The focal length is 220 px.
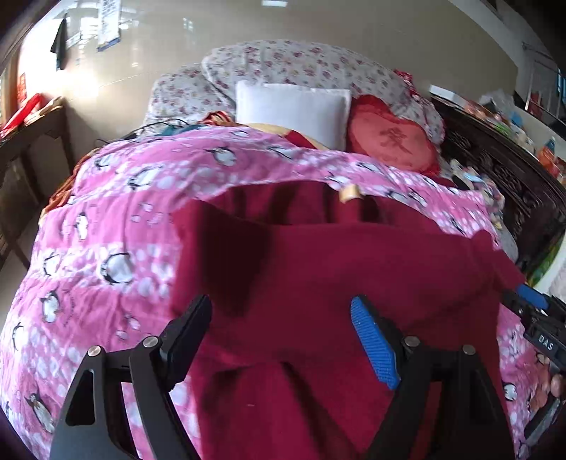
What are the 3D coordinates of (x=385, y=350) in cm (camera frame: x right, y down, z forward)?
(4.1, 4.5, 7.2)

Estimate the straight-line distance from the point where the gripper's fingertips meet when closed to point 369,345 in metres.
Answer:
0.06

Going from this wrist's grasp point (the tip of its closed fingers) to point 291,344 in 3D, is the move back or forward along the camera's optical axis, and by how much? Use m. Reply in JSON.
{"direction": "forward", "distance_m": 0.039}

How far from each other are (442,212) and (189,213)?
443 millimetres

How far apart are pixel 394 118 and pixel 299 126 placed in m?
0.43

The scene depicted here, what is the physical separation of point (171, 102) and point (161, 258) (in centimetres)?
76.9

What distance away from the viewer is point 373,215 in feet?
0.78

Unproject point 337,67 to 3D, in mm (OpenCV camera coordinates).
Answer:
(217, -662, 636)

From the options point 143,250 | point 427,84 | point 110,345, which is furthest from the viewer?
point 427,84

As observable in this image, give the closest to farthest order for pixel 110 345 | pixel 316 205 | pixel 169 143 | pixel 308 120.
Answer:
pixel 110 345
pixel 316 205
pixel 169 143
pixel 308 120

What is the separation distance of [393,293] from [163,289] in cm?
23.0

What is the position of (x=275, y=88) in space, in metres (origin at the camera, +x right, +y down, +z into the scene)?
(-0.021, -0.519, 0.630)

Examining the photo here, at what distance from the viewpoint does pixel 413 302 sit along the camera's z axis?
0.583ft

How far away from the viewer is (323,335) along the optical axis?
175 mm

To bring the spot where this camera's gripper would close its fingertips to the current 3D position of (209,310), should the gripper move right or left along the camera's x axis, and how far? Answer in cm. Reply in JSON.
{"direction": "left", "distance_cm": 3.8}

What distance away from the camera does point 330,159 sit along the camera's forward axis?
1.353 feet

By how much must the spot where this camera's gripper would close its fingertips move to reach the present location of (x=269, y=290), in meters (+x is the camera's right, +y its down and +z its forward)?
(-0.011, 0.012, 0.059)

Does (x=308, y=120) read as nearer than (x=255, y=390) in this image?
No

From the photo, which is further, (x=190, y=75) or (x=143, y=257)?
(x=190, y=75)

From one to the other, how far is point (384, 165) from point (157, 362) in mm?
552

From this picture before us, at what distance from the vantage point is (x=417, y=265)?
0.624 ft

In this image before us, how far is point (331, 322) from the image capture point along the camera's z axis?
0.585 ft

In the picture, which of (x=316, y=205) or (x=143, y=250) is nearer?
(x=143, y=250)

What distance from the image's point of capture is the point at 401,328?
172 millimetres

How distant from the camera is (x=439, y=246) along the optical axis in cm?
20.0

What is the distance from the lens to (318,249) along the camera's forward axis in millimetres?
201

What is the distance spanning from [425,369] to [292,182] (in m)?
0.23
